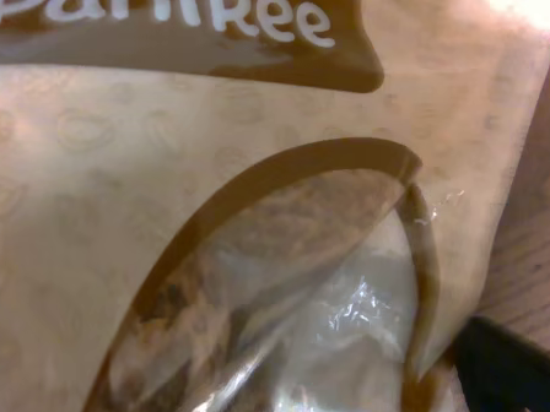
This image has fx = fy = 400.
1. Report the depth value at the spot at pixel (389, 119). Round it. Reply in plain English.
Estimated at 4 inches.
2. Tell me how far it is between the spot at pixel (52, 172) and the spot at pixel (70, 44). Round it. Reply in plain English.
The distance is about 1 inch.
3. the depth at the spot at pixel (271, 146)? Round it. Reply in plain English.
Depth: 4 inches.
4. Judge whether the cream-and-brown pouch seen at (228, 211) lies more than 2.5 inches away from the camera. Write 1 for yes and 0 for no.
1
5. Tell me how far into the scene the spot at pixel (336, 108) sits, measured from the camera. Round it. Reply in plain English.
Roughly 4 inches.
